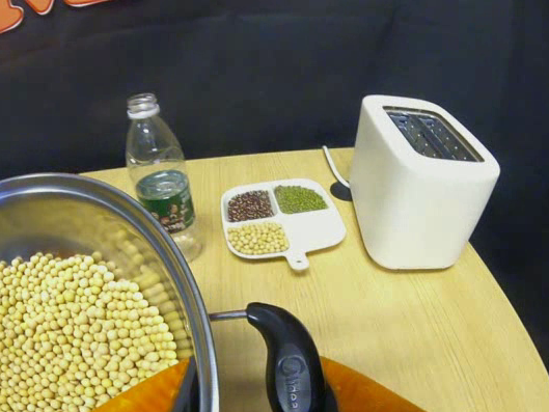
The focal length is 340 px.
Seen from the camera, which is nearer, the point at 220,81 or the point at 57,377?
the point at 57,377

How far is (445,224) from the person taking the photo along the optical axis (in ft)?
1.108

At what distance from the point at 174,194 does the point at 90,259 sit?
5.17 inches

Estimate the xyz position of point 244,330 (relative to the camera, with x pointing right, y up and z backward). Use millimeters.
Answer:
(-28, -141, -323)

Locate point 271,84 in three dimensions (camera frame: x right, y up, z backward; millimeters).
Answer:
(-1, 267, -626)

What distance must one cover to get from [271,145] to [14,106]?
0.571m

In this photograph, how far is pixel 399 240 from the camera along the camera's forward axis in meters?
0.355

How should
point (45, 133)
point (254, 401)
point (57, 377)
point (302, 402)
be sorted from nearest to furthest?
point (302, 402)
point (57, 377)
point (254, 401)
point (45, 133)

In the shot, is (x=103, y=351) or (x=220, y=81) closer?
(x=103, y=351)

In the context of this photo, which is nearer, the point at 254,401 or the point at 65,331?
the point at 65,331

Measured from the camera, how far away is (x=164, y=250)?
147mm

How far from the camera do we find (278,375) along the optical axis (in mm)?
110

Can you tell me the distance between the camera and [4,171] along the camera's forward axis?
615mm

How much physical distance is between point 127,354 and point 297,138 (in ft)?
2.007

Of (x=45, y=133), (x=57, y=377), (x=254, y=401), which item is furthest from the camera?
(x=45, y=133)

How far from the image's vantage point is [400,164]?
1.037 feet

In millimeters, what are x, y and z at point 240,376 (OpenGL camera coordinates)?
(-29, -179, -282)

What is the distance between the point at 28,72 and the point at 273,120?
525 mm

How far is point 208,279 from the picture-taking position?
1.282 feet

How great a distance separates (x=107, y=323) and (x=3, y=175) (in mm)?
708

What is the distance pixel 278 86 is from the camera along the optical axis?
0.631 metres

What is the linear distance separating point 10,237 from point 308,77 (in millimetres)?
589

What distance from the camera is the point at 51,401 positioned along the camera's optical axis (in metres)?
0.135
